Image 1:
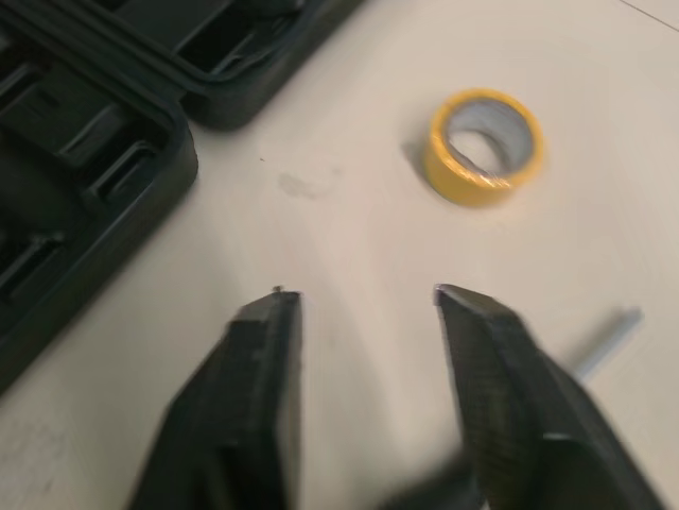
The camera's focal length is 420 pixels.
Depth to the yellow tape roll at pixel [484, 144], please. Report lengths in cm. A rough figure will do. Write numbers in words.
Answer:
Eighteen centimetres
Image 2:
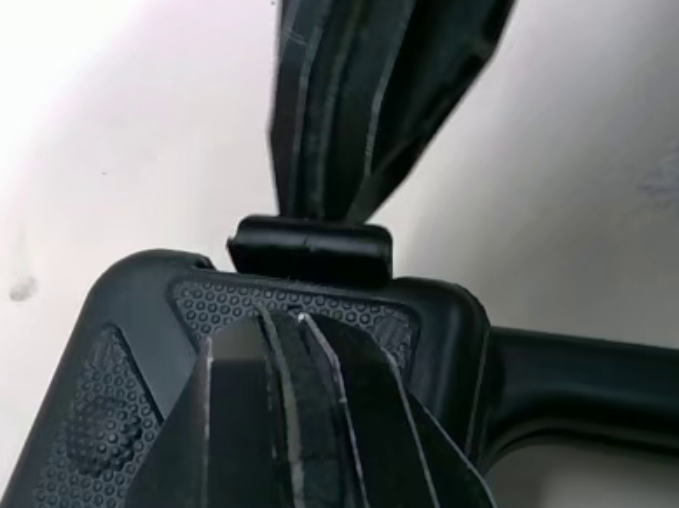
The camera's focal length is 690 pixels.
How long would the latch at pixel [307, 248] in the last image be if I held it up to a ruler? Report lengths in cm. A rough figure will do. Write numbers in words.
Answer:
Three centimetres
